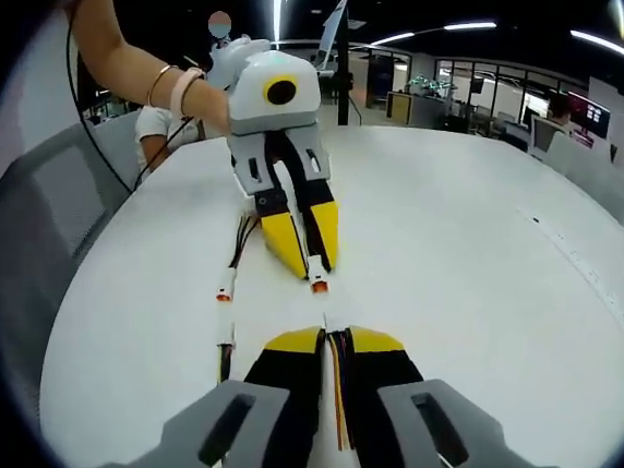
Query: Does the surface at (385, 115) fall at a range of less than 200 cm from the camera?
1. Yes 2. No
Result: 2. No
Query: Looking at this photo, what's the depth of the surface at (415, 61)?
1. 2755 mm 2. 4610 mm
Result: 2. 4610 mm
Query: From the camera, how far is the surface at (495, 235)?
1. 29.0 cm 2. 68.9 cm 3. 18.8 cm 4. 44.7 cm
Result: 3. 18.8 cm
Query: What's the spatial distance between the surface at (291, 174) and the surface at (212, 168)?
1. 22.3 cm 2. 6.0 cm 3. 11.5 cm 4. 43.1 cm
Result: 1. 22.3 cm
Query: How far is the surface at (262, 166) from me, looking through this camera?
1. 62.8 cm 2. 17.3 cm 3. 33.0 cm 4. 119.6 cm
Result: 2. 17.3 cm
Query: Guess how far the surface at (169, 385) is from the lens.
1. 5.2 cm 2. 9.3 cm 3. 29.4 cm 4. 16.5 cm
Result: 2. 9.3 cm
